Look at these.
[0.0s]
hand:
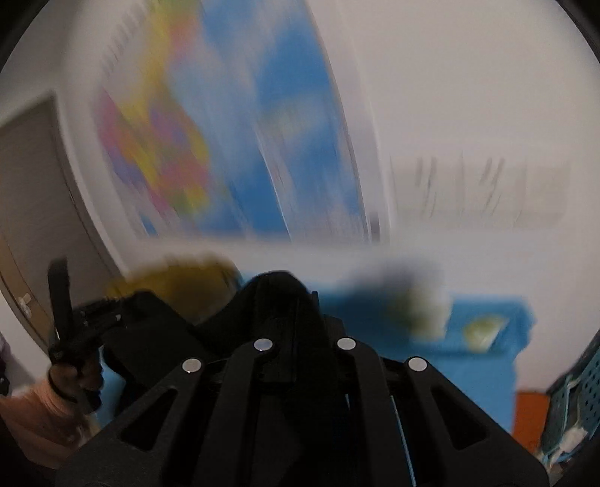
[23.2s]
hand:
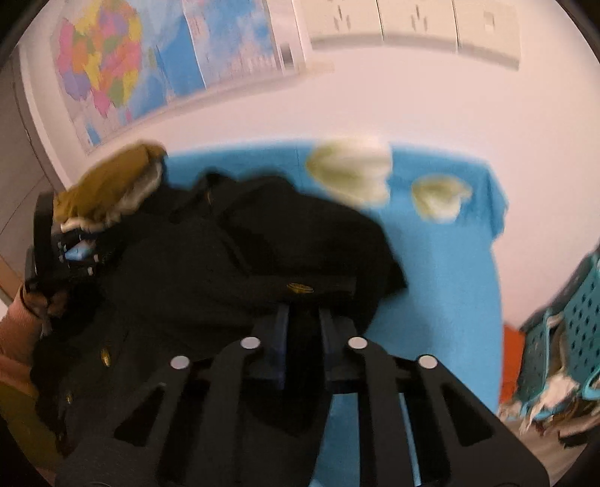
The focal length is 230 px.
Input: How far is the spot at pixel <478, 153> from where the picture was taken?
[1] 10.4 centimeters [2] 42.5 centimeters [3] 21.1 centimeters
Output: [3] 21.1 centimeters
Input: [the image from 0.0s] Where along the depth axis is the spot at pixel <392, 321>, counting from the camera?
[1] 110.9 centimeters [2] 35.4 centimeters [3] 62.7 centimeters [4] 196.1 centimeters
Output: [2] 35.4 centimeters
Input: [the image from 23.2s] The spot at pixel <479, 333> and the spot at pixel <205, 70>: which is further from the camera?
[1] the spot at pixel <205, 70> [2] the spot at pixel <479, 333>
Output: [1] the spot at pixel <205, 70>
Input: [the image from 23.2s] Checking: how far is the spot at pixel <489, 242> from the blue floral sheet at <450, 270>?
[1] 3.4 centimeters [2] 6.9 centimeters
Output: [2] 6.9 centimeters
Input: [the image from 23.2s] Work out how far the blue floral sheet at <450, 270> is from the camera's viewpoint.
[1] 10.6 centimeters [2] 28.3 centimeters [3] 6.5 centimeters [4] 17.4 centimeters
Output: [4] 17.4 centimeters
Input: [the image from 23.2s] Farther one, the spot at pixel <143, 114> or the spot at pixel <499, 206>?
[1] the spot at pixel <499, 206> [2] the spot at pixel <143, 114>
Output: [2] the spot at pixel <143, 114>
